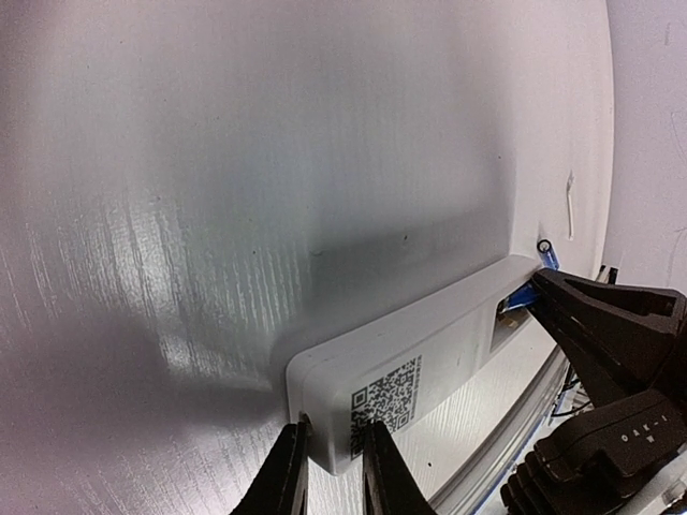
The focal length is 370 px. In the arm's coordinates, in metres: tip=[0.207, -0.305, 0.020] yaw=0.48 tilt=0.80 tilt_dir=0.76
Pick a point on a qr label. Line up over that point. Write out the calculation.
Qr label: pixel (384, 392)
Where the gripper would land: (332, 440)
Gap right in the picture ≈ 0.013 m
Gap up in the picture ≈ 0.014 m
Picture right, in the arm's axes = (cos(yaw), sin(yaw)) = (cos(0.48), sin(0.48)) = (0.887, 0.462)
Picture up, in the arm's axes = (-sin(yaw), cos(yaw)) = (-0.462, 0.887)
Move = gap right * picture right + gap up * picture up = 0.013 * (0.887, 0.462) + 0.014 * (-0.462, 0.887) = (0.005, 0.018) m
New position = tip + move = (0.207, -0.305) + (0.005, 0.018) = (0.212, -0.287) m
Length of the move = sqrt(0.005^2 + 0.018^2) = 0.019 m
Lined up before the move (within 0.02 m)? 0.019 < 0.02, so yes
